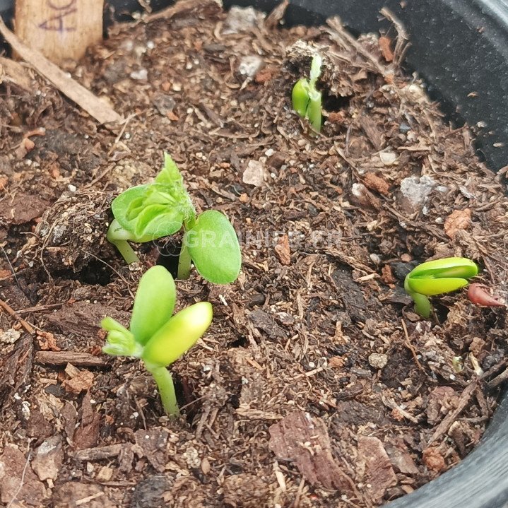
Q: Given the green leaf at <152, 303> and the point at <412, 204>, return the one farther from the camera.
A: The point at <412, 204>.
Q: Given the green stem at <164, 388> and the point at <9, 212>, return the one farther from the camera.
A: The point at <9, 212>.
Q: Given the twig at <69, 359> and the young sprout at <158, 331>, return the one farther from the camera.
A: The twig.
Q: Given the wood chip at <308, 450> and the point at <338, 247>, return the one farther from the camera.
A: The point at <338, 247>.
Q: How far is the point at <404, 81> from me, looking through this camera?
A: Roughly 18.8 centimetres.
